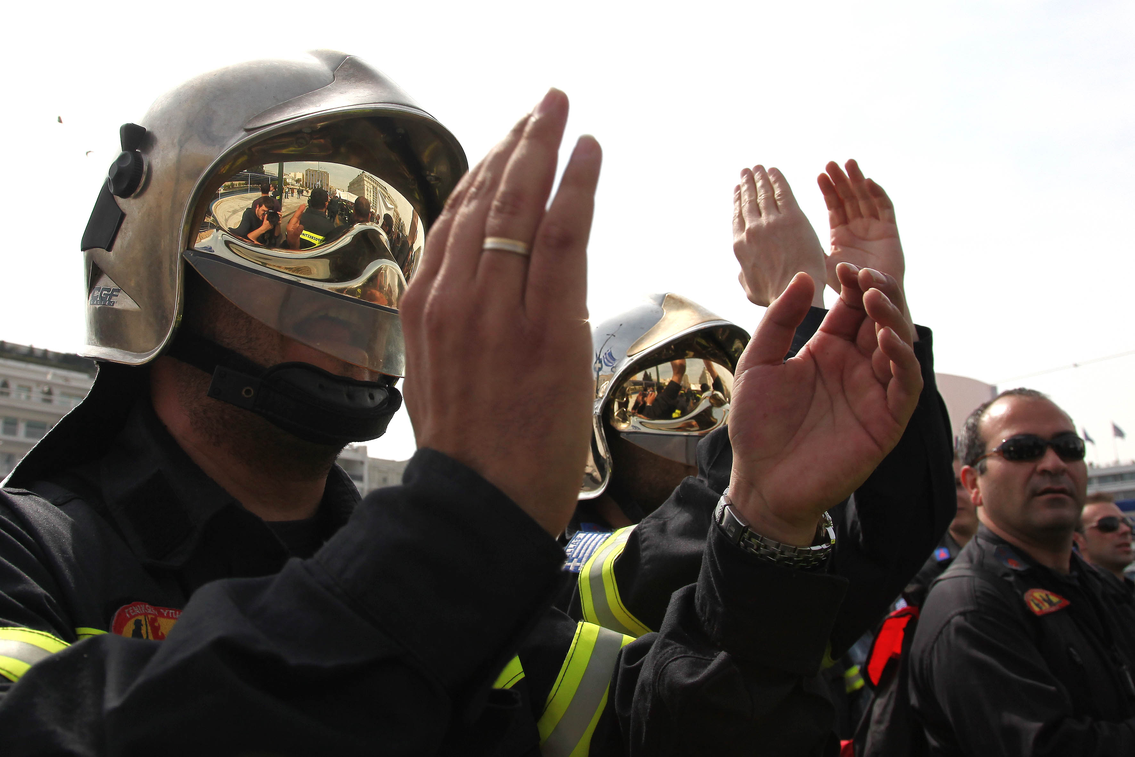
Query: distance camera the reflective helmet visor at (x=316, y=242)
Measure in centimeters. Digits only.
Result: 77.5
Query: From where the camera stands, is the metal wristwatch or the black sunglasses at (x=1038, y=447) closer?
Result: metal wristwatch
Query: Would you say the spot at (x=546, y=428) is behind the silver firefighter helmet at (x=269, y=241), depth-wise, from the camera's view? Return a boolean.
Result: false
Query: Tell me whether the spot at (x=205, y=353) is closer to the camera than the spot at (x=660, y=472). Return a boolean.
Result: true
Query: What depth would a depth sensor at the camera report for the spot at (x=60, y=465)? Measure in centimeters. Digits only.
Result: 70.4
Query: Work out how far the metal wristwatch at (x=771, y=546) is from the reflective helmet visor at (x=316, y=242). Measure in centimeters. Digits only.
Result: 35.9
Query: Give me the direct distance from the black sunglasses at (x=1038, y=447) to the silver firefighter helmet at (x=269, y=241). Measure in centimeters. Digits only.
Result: 96.7
